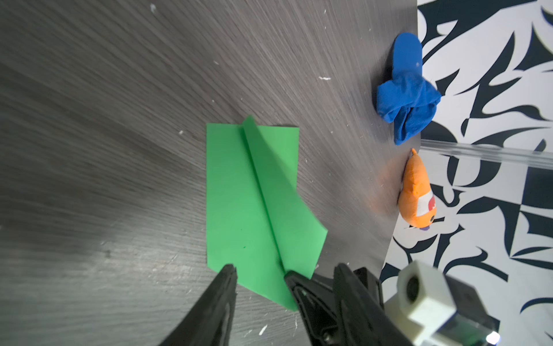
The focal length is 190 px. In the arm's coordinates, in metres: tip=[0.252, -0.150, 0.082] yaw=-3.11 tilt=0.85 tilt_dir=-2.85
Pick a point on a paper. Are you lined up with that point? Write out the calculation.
Paper: at (242, 240)
Going straight down, the gripper lands at: (207, 222)
Error right in the picture ~ 0.030 m
Error up in the picture ~ -0.030 m
Picture right, in the arm's axes = (cos(yaw), sin(yaw)) = (cos(-3.11), sin(-3.11)) = (-1.000, -0.032)
Picture up, in the arm's axes = (-sin(yaw), cos(yaw)) = (0.032, -1.000)
Move = error right * picture right + error up * picture up = 0.030 * (-1.000, -0.032) + (-0.030) * (0.032, -1.000) = (-0.031, 0.029) m
Goal = tip + move = (0.252, -0.150) + (-0.031, 0.029) = (0.221, -0.121) m
Length of the move = sqrt((-0.031)**2 + 0.029**2) = 0.042 m
Lined up (within 0.02 m)? 0.042 >= 0.02, so no
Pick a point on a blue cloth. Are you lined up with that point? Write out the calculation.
Blue cloth: at (407, 97)
Going straight down, the gripper lands at: (207, 222)
Error right in the picture ~ 0.290 m
Error up in the picture ~ 0.089 m
Picture right, in the arm's axes = (cos(yaw), sin(yaw)) = (cos(-3.11), sin(-3.11)) = (-1.000, -0.032)
Picture up, in the arm's axes = (-sin(yaw), cos(yaw)) = (0.032, -1.000)
Move = error right * picture right + error up * picture up = 0.290 * (-1.000, -0.032) + 0.089 * (0.032, -1.000) = (-0.287, -0.098) m
Goal = tip + move = (0.252, -0.150) + (-0.287, -0.098) = (-0.035, -0.248) m
Length of the move = sqrt((-0.287)**2 + (-0.098)**2) = 0.303 m
Lined up (within 0.02 m)? 0.303 >= 0.02, so no
